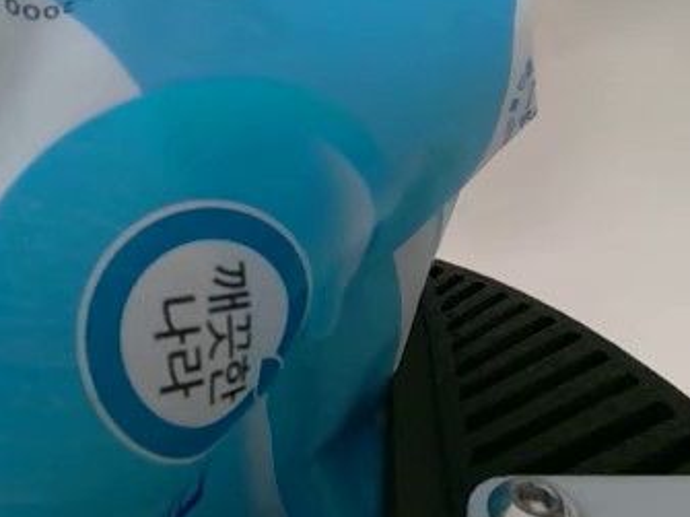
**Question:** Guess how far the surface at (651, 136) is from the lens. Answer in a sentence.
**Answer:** The distance from the camera to the surface at (651, 136) comes out to 207 mm.

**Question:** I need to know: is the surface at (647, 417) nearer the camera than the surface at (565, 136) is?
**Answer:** Yes

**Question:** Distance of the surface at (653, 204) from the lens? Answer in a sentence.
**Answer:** The camera is separated from the surface at (653, 204) by 213 mm.

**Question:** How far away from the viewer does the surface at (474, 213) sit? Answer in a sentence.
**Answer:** The surface at (474, 213) is at a depth of 203 mm.

